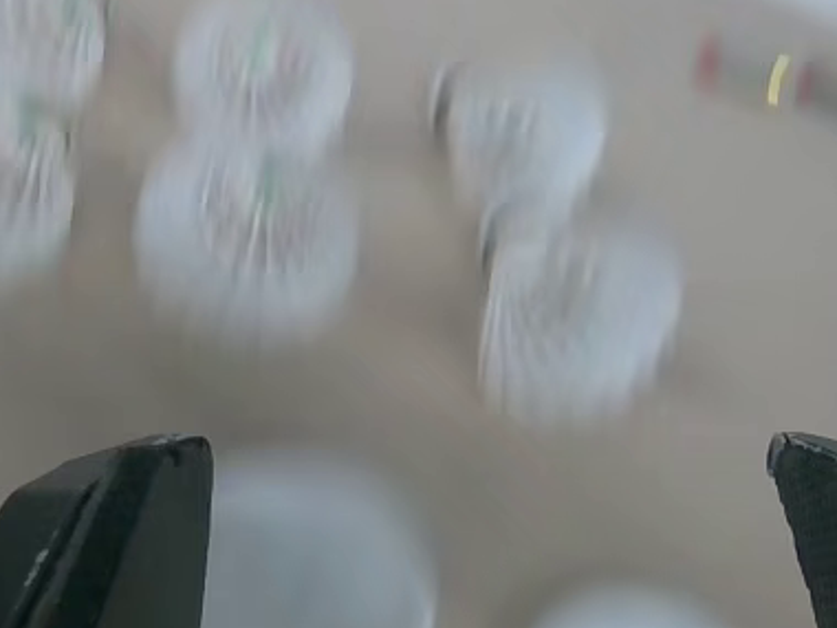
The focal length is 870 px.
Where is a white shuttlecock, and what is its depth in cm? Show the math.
Location: (245, 230)
Opposite edges: (135, 221), (354, 270)
Size in pixels = sqrt((354 - 135)^2 + (270 - 221)^2) = 224 px
Physical size: about 7.3 cm
Distance from the camera = focal length * physical size / size in pixels = 870 * 7.3 / 224 = 28.4 cm
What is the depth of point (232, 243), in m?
0.28
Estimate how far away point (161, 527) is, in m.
0.08
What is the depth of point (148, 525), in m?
0.07
